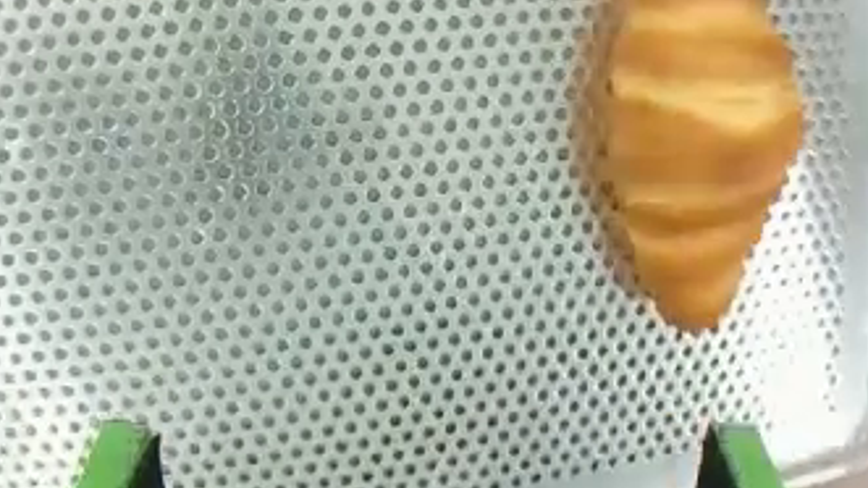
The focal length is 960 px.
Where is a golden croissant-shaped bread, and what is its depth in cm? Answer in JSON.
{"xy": [701, 111], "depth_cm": 29.3}
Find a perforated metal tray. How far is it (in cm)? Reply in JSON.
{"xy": [242, 106], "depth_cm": 30.8}
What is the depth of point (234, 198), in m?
0.312
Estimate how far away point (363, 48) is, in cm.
31.3
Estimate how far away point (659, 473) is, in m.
0.369
